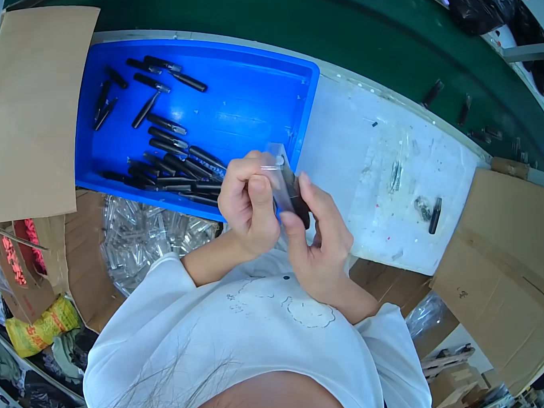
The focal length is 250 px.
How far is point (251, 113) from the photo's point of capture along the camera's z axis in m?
0.52

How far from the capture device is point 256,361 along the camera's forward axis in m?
0.19

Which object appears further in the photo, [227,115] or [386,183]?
[386,183]

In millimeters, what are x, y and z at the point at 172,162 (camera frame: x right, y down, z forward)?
(-230, -98, 534)

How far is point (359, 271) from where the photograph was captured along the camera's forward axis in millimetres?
1374

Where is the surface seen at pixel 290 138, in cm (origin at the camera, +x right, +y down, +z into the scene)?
(4.2, -14.3, 52.8)

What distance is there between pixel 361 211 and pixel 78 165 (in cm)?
77.3

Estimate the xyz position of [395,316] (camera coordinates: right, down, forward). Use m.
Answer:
(0.184, 0.163, 0.300)

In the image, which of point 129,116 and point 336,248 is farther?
point 129,116

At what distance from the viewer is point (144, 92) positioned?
1.578 ft

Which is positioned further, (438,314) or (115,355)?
(438,314)

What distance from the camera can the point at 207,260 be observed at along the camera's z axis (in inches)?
11.87

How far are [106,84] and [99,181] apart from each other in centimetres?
25.7

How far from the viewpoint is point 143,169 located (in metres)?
0.53

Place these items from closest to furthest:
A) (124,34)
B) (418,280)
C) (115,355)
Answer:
(115,355)
(124,34)
(418,280)

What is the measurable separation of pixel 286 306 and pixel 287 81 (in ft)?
1.49

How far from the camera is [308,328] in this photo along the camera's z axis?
24.5 cm

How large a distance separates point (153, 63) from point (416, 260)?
89.2 cm

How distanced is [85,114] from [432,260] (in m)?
1.11

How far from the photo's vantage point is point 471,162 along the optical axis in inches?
22.29

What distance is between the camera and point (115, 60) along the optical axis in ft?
1.46

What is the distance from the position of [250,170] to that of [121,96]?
1.748ft

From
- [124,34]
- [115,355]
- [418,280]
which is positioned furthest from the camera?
[418,280]
